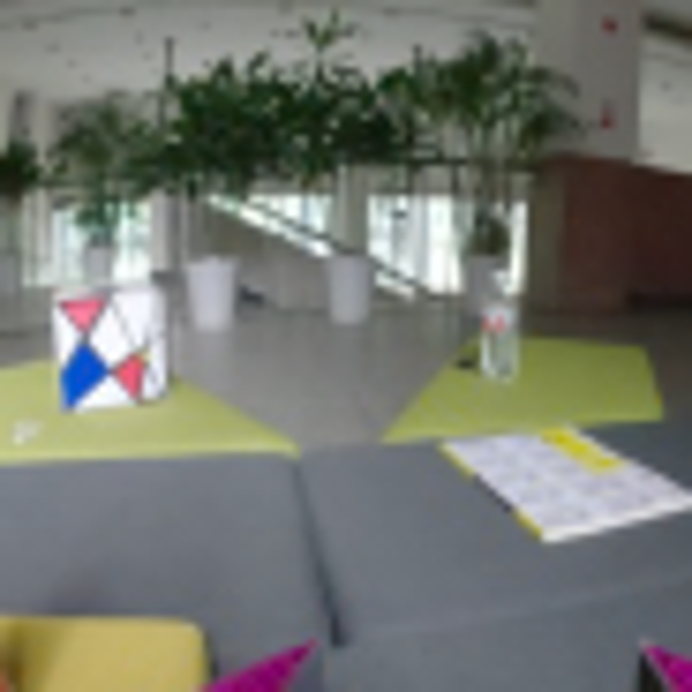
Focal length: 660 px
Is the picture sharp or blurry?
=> The picture is blurry, with little fine detail visible.
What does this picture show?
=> A grey surface with yellow-green sections holds a patterned box-like object, a clear bottle and a printed paper item, with tall potted plants in a large indoor hall behind.
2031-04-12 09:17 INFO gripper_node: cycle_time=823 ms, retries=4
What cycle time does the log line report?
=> 823 ms
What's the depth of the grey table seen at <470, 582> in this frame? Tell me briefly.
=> I'd estimate 0.62m.
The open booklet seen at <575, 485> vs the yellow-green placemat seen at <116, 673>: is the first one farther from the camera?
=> yes
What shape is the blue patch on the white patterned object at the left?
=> Roughly a diamond
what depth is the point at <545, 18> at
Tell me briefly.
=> Somewhere near 4.51m.
